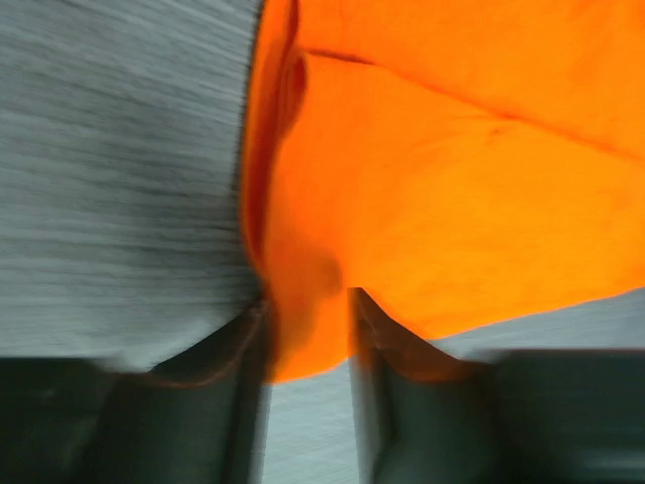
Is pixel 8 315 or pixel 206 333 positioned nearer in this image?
pixel 8 315

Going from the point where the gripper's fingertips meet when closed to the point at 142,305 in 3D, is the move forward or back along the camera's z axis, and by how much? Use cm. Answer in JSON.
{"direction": "back", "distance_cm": 2.2}

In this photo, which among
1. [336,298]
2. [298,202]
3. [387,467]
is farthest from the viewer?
[336,298]

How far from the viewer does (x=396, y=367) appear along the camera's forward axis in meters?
0.07

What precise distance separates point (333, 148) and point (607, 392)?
0.12m

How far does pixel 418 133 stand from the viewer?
0.514ft

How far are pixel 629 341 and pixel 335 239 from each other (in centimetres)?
55.8

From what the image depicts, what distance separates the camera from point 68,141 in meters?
0.10

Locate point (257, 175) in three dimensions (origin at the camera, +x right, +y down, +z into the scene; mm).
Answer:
(-21, -22, 128)

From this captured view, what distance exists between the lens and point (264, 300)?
133mm

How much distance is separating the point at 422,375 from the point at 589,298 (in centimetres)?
36.6

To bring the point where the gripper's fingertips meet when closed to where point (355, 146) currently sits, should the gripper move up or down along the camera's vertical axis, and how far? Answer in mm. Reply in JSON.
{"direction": "up", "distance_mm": 54}

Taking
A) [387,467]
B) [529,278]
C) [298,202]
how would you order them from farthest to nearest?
[529,278]
[298,202]
[387,467]

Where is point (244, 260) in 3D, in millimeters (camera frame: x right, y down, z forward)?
(-28, 6, 142)

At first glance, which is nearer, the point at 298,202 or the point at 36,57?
the point at 36,57

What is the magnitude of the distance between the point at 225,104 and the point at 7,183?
5.8 centimetres

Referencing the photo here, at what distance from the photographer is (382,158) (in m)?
0.15

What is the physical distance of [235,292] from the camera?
0.14 m

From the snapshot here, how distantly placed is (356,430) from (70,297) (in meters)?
0.18

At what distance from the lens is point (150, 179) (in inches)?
4.44

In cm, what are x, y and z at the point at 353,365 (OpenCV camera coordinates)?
(1.5, 6.2, 20.4)

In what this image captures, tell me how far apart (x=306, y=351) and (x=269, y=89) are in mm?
104

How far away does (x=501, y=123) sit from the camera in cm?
18.0

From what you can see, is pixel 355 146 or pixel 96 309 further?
pixel 355 146

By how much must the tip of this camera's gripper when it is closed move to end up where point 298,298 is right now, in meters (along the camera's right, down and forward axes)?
(-0.006, 0.003, 0.005)

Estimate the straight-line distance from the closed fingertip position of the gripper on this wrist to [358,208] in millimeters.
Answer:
38

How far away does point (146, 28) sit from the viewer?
0.319ft
